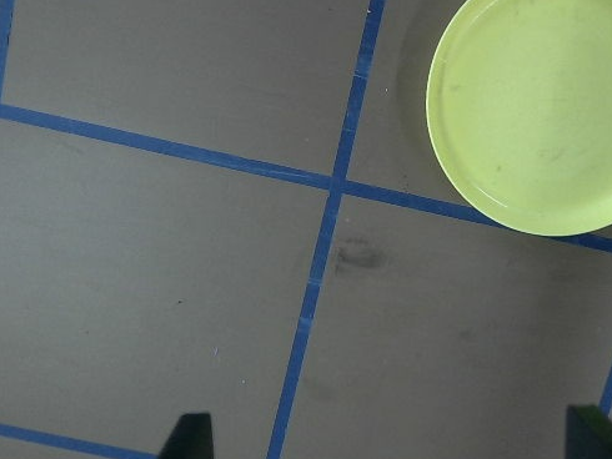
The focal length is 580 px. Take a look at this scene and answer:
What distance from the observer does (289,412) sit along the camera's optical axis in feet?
1.469

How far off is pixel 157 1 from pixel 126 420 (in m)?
0.308

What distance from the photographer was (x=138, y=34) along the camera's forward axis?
0.394 m

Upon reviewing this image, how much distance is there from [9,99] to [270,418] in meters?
0.297

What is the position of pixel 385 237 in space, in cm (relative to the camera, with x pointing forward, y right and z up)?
(41.5, 5.7, -0.6)

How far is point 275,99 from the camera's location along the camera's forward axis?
1.307 ft

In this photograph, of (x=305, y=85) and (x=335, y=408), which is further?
(x=335, y=408)

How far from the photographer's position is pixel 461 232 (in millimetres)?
412

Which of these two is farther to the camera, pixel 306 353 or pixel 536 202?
pixel 306 353

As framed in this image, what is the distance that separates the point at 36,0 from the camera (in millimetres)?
393

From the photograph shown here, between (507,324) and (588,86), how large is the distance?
0.180 metres

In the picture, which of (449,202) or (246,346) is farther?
(246,346)

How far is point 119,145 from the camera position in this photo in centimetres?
41.1

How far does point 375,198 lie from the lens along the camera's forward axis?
16.12 inches

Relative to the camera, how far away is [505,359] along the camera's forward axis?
43.1cm

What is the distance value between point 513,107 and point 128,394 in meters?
0.353

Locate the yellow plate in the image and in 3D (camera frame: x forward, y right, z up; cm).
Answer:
(563, 95), at (38.5, 17.8, 9.3)

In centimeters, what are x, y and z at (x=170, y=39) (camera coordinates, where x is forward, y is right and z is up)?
(39.3, -9.2, 12.9)
